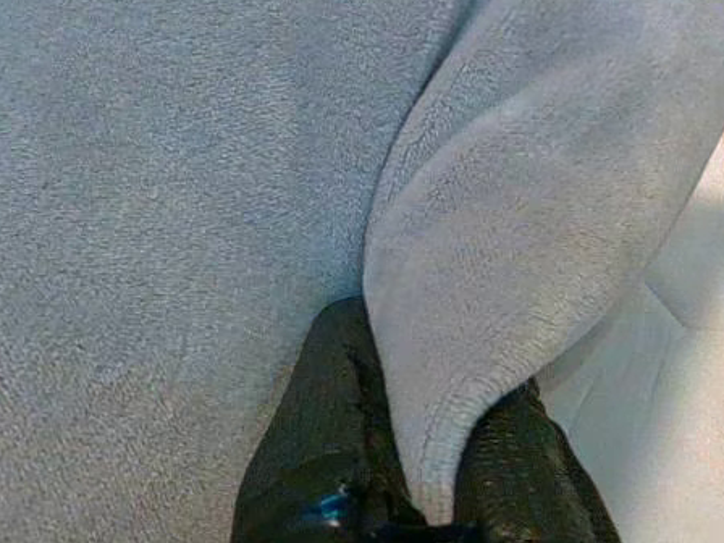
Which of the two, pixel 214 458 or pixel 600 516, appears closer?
pixel 600 516

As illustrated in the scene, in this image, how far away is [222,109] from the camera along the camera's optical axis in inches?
3.89

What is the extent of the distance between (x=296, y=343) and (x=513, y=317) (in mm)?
33

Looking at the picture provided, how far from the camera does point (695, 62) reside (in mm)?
106

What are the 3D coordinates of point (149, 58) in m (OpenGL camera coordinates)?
(-0.032, 0.031, -0.097)

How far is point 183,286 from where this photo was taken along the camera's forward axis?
0.090 meters

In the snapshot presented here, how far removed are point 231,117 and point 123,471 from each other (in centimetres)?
5.2

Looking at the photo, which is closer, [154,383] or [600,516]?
[600,516]

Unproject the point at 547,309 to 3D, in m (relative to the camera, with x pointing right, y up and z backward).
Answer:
(0.020, -0.004, -0.073)

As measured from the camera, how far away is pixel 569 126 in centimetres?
9.3

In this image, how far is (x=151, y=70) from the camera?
97mm

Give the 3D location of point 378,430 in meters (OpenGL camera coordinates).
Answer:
(0.002, -0.016, -0.066)

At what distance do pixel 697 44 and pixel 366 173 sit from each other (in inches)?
2.28

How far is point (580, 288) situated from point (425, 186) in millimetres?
25

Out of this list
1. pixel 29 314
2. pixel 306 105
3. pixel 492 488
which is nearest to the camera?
pixel 492 488

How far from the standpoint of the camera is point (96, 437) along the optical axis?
79 millimetres

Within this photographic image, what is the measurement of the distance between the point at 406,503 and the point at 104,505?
0.124 ft

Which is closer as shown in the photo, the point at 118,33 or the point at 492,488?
the point at 492,488

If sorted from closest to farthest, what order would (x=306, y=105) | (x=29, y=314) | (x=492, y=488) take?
(x=492, y=488)
(x=29, y=314)
(x=306, y=105)

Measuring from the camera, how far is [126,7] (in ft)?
0.318

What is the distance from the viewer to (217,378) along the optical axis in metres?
0.087

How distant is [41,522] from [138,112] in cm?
5.6

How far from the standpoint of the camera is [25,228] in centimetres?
8.6
